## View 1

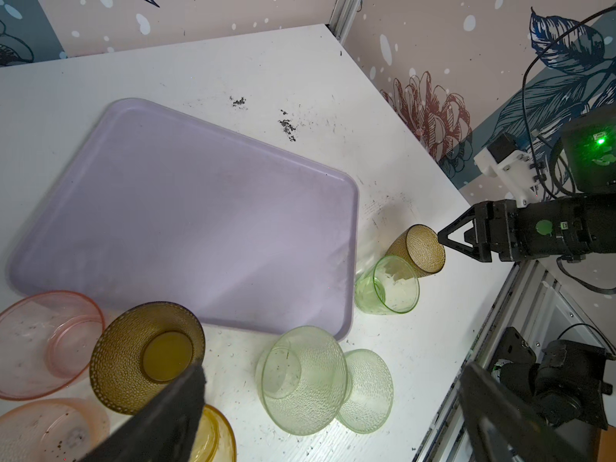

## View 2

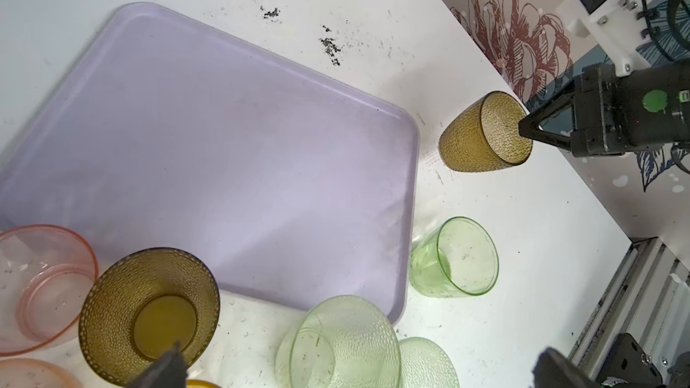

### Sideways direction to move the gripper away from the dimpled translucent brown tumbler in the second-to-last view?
left

